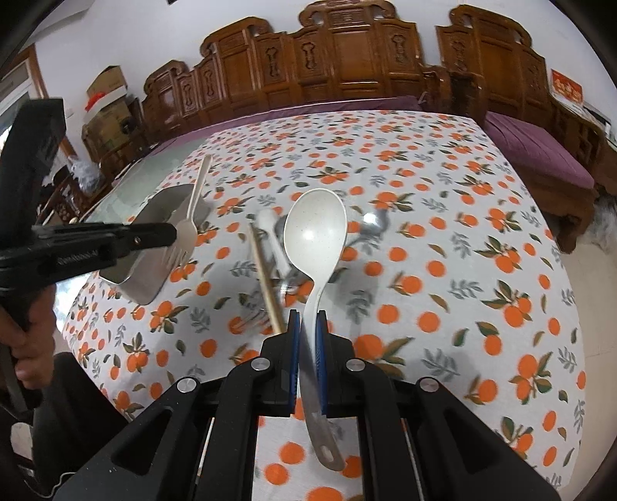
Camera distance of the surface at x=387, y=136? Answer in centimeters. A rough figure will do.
About 43 cm.
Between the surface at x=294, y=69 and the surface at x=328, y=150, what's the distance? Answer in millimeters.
About 1029 mm.
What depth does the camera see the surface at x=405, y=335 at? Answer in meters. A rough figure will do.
About 0.19 m.
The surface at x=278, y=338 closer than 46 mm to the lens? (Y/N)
N.
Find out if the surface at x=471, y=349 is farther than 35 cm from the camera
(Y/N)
N.
